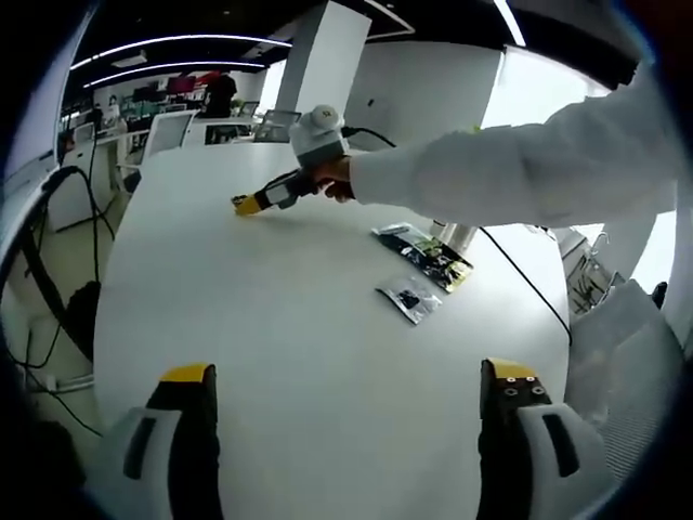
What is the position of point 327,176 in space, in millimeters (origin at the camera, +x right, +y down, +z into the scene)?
(-32, -116, 298)

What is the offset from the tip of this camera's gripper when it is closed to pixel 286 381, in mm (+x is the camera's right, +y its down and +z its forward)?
(-45, 39, 23)

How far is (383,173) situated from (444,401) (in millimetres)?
249

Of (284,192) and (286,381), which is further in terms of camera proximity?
(284,192)

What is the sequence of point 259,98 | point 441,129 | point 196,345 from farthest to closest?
point 259,98 > point 441,129 > point 196,345

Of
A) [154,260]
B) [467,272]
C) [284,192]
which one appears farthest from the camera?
[467,272]

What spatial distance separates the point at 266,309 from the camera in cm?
19.8

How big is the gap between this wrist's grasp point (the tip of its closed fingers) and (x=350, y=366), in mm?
59

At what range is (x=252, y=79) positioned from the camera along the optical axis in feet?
14.204

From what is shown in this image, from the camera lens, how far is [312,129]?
0.259 meters

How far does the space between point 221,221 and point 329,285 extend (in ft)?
0.626

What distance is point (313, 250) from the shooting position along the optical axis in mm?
290

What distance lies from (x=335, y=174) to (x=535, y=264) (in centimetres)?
60.4

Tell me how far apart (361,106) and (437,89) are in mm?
1325

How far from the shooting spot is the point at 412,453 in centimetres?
11.7

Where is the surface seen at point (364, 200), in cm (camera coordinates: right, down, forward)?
(1.8, -8.0, 29.8)

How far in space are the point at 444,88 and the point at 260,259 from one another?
3.136 m

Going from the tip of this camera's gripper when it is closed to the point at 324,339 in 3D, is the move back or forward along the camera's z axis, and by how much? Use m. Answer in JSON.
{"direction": "forward", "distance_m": 0.064}

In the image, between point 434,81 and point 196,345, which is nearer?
point 196,345

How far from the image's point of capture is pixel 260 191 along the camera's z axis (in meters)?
0.295

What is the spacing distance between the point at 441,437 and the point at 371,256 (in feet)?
0.777

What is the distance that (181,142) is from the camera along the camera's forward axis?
1.166 metres

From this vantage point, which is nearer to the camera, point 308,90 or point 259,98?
point 308,90

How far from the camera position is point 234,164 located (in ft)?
1.732

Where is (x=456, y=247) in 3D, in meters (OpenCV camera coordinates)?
(0.195, -0.024, 0.391)

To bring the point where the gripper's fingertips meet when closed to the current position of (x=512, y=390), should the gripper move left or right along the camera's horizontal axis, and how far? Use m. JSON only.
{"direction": "right", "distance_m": 0.071}

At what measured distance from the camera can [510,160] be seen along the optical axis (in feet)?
0.543
